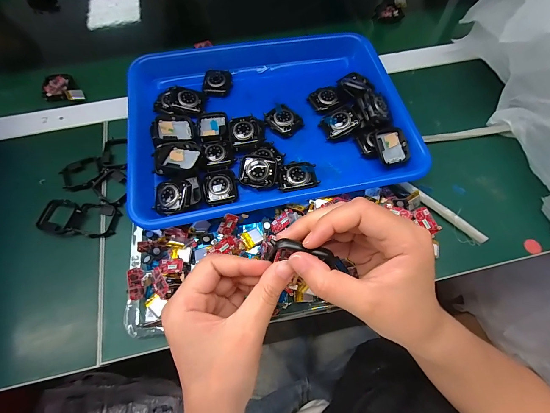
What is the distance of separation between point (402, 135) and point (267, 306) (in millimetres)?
261

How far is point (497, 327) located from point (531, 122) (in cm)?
51.4

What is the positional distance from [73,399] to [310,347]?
0.711m

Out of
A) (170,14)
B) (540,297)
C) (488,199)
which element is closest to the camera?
(488,199)

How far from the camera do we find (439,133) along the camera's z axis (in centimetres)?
37.0

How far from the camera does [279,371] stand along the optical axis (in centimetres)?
37.6

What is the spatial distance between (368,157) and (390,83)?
0.108m

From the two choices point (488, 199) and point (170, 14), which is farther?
point (170, 14)

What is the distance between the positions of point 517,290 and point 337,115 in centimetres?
59.1

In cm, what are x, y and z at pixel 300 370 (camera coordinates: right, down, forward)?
(3.6, 23.2, 39.5)

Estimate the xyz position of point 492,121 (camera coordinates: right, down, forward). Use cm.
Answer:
(27.8, -10.9, 35.5)

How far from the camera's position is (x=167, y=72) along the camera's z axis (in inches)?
15.25

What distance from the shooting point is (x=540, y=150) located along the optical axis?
31.2 cm

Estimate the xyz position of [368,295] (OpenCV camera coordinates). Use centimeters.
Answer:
(5.7, 5.4, 17.0)

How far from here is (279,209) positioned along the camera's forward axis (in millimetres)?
305

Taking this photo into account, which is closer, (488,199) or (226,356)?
(226,356)

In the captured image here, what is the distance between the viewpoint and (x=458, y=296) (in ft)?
2.139

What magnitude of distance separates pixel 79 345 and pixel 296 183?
0.271 metres

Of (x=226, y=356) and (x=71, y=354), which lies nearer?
(x=226, y=356)

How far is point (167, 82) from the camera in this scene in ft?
1.304

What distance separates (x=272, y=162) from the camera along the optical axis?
31.1 centimetres

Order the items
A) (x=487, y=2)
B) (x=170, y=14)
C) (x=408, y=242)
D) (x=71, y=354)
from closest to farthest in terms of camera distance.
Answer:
(x=408, y=242) → (x=71, y=354) → (x=487, y=2) → (x=170, y=14)

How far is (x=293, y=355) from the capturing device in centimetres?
39.6
